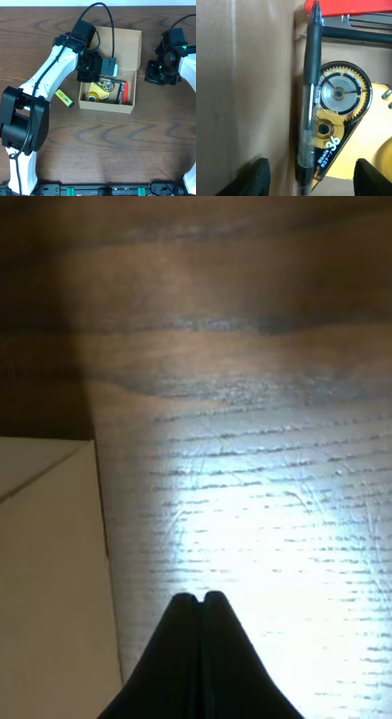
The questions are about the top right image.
the correction tape near (x=338, y=107) vertical offset from gripper line, gripper frame ... 5 mm up
the red stapler near (x=376, y=3) vertical offset from gripper line, gripper frame ... 71 mm up
the black pen near (x=312, y=79) vertical offset from gripper line, gripper frame ... 30 mm up
gripper lateral delta to the correction tape near (x=338, y=107) ... 21 mm right
the black pen near (x=312, y=79) forward distance from tips along the gripper's axis ... 40 mm
the red stapler near (x=376, y=3) L/R of the fingertips ... right
